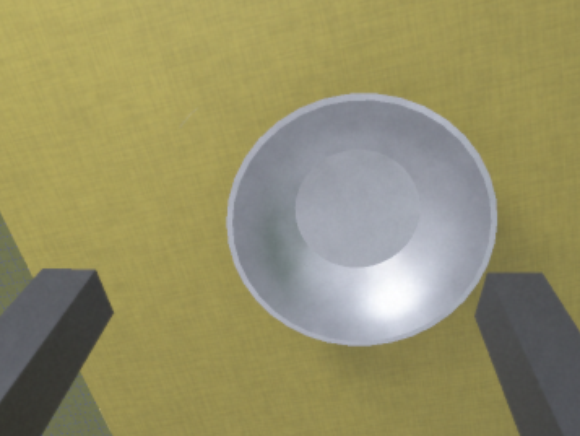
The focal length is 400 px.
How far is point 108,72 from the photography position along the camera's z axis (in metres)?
0.23

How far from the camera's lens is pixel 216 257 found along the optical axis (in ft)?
0.85

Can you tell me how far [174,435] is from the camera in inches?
12.43

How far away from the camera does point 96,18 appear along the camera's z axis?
0.22 metres

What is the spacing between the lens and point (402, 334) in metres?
0.22

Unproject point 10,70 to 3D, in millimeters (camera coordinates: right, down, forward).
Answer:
(-152, -81, 235)

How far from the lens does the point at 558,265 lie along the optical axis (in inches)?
9.27

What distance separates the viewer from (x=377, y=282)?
0.795 feet

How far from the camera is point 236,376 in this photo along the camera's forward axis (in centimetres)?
29.1

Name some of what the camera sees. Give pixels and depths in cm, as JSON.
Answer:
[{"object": "bowl", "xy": [361, 218], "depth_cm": 23.6}]

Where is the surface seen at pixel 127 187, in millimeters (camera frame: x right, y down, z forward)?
(-96, -18, 251)
